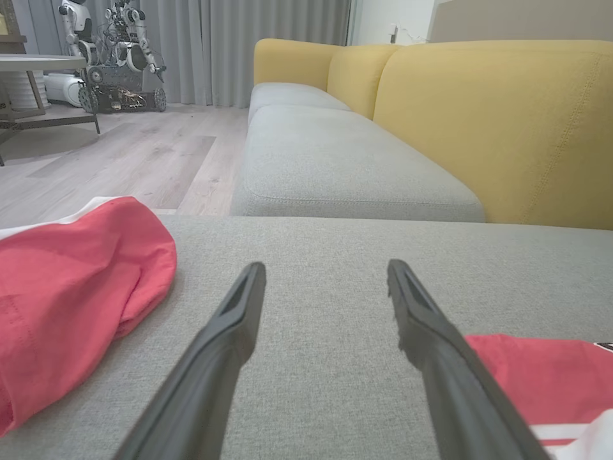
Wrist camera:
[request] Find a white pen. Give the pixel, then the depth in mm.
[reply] I don't see the white pen anywhere in the frame.
[request] Where in the image can you see a yellow backrest?
[reply] <522, 128>
